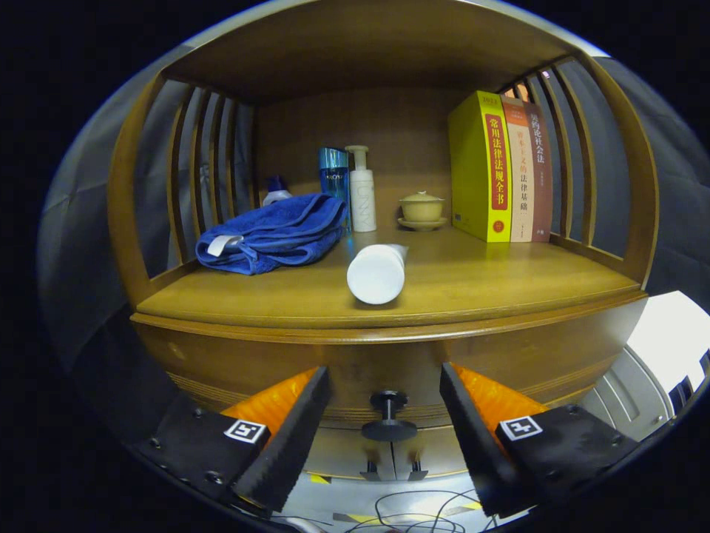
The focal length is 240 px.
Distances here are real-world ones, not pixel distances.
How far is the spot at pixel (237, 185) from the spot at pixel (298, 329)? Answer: 15.2 in
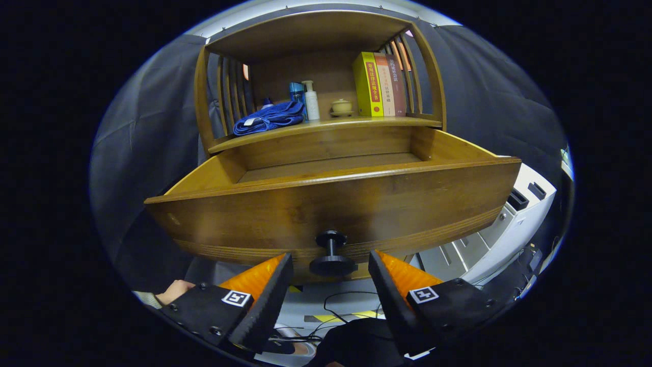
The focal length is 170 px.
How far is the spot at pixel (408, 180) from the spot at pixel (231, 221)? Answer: 6.4 in
